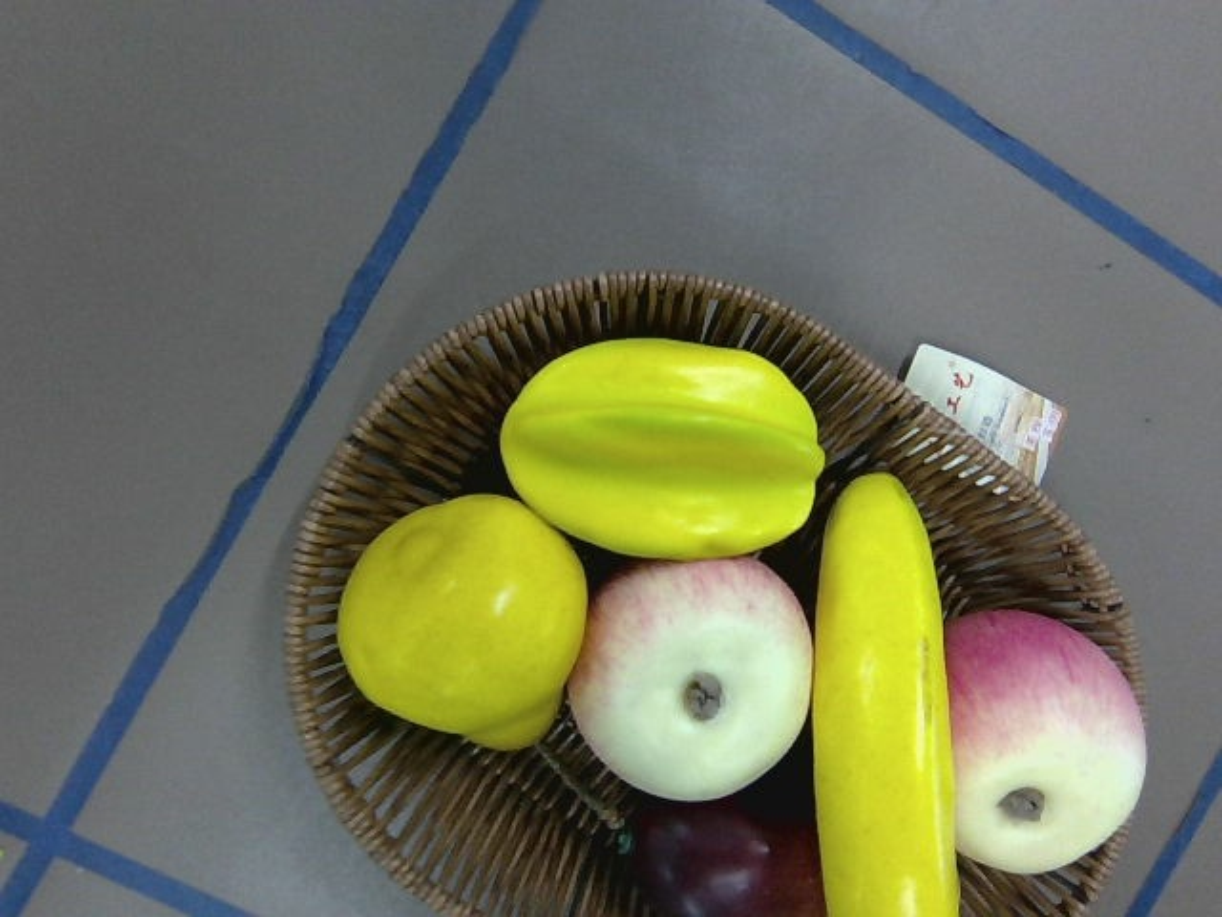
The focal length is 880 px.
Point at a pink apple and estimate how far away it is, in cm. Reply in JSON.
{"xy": [1045, 715], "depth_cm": 27.1}
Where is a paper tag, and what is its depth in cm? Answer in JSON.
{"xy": [1016, 421], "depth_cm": 34.5}
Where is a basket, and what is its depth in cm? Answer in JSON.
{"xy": [485, 831], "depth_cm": 31.2}
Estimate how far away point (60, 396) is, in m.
0.309
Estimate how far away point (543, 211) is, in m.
0.323
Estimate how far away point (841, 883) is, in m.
0.257
